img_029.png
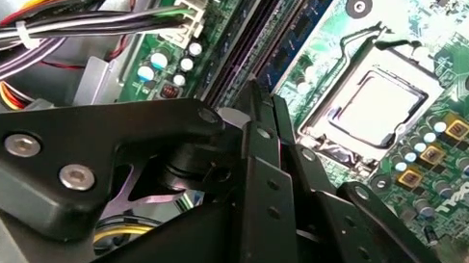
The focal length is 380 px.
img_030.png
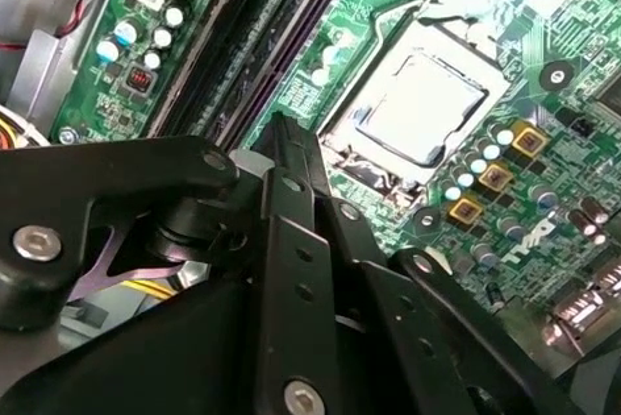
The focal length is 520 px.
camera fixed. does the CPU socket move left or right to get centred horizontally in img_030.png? left
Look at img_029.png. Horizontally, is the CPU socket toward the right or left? right
